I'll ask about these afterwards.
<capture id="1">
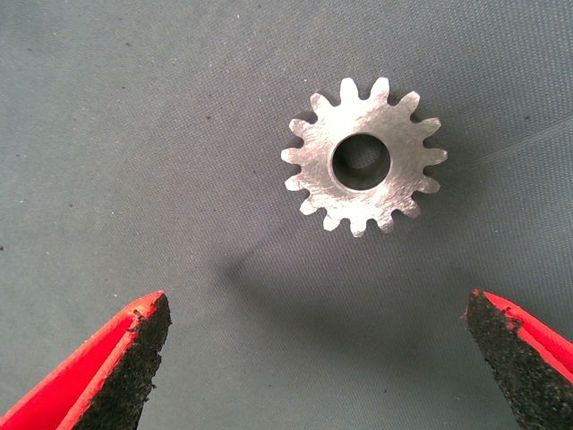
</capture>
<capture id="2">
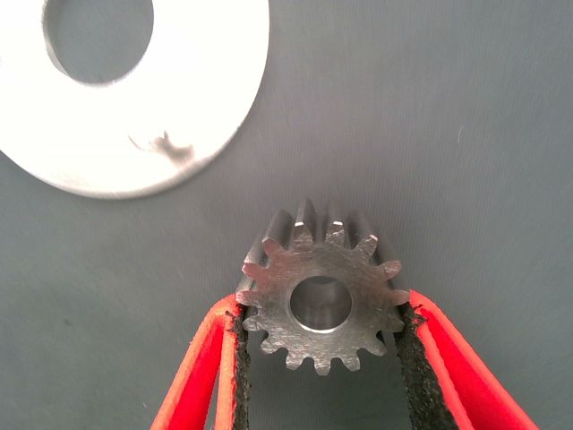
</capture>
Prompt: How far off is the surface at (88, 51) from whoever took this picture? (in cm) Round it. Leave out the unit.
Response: 14

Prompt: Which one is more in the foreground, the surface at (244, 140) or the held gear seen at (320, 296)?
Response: held gear seen at (320, 296)

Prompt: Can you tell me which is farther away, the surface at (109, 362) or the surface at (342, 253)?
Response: surface at (109, 362)

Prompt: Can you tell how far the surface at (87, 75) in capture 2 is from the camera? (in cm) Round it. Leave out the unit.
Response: 14

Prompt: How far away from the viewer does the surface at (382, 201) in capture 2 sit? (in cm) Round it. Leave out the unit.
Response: 14

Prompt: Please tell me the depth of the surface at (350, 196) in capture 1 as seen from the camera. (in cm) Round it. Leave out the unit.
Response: 9

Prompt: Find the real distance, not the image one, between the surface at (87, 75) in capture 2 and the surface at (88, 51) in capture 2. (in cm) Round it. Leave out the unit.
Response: 1

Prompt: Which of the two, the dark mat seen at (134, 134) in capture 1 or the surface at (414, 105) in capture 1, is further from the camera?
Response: dark mat seen at (134, 134) in capture 1

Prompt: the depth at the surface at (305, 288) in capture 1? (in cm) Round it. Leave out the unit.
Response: 13

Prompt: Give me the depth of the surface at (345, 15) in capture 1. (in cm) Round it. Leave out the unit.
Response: 10

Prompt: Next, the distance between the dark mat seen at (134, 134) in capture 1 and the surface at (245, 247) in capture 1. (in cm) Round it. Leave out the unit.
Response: 5

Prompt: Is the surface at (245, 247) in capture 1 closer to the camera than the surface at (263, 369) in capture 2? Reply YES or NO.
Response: YES

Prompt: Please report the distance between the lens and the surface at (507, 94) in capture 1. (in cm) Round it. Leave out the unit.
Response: 10

